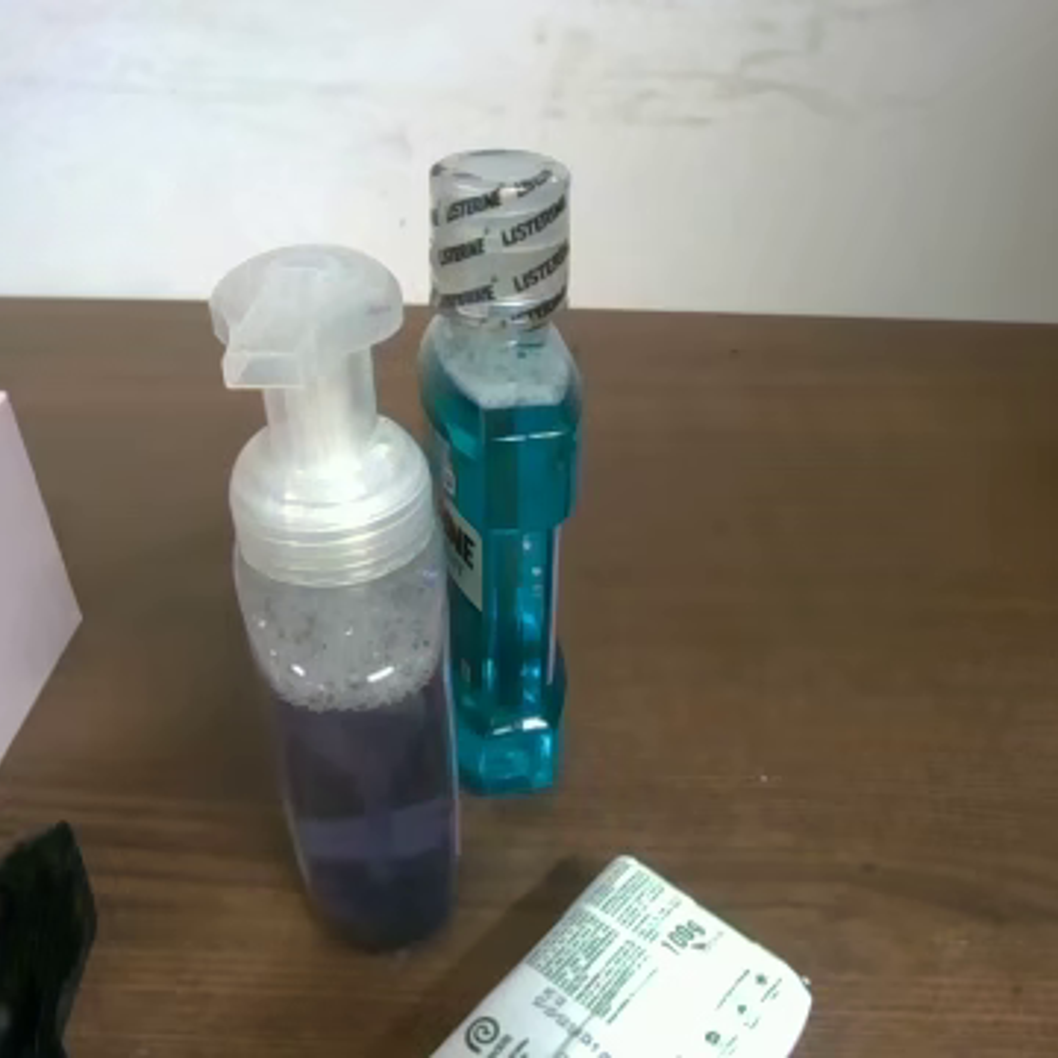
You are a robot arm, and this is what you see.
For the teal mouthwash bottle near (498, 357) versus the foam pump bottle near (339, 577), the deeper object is the teal mouthwash bottle.
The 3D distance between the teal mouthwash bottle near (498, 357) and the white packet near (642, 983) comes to 14.1 centimetres.
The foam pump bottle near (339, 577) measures 4.1 centimetres across.
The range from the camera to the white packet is 20.7 centimetres.
